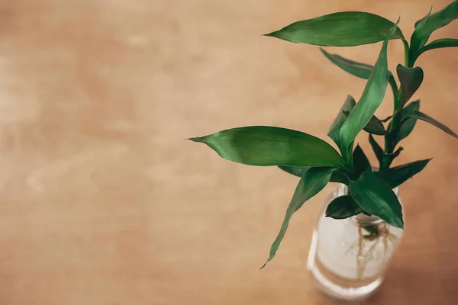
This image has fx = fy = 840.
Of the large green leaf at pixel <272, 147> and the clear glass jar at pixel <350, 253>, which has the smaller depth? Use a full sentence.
Between the large green leaf at pixel <272, 147> and the clear glass jar at pixel <350, 253>, the one more in the foreground is the large green leaf.

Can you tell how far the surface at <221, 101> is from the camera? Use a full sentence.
Looking through the camera, the surface at <221, 101> is about 98.2cm away.

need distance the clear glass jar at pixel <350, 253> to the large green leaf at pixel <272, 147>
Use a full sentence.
The 3D distance between the clear glass jar at pixel <350, 253> and the large green leaf at pixel <272, 147> comes to 20.7cm.

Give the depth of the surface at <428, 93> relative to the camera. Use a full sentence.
The depth of the surface at <428, 93> is 97.6cm.

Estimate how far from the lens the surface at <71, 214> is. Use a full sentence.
Measured from the camera, the surface at <71, 214> is 88.9cm away.

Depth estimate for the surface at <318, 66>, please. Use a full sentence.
The photo places the surface at <318, 66> at a depth of 100.7cm.

